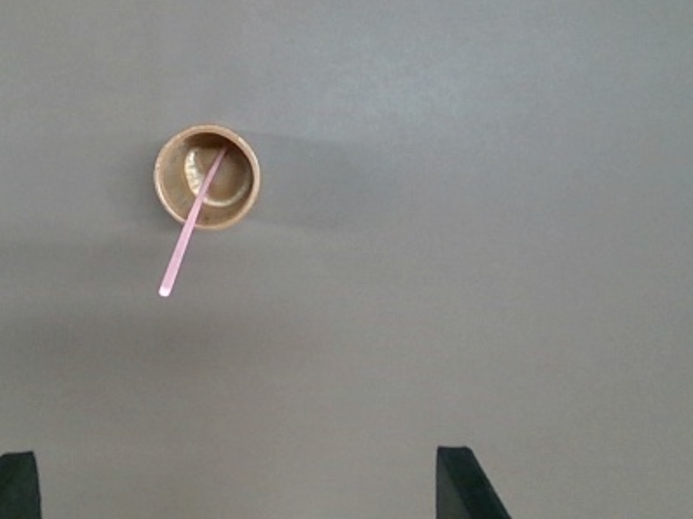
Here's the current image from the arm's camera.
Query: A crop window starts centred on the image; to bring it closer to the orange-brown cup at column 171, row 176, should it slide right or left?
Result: left
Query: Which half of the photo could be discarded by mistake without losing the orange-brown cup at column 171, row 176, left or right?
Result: right
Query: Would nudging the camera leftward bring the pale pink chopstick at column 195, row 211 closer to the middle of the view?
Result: yes
